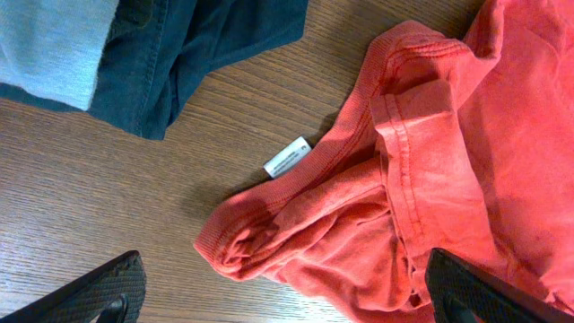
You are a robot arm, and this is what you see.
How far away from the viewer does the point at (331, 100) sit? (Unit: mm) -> I'd estimate 195 mm.
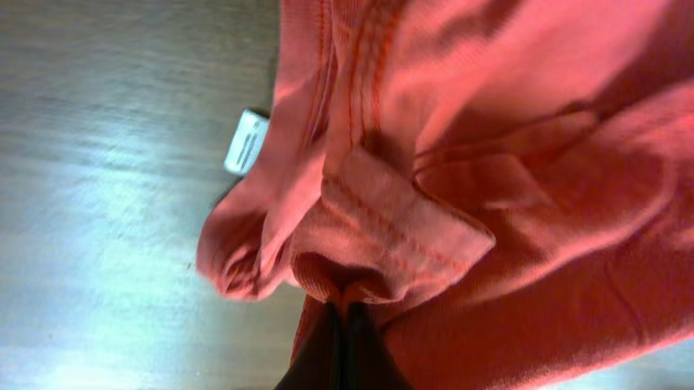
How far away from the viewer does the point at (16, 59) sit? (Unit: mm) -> I'd estimate 131 mm.
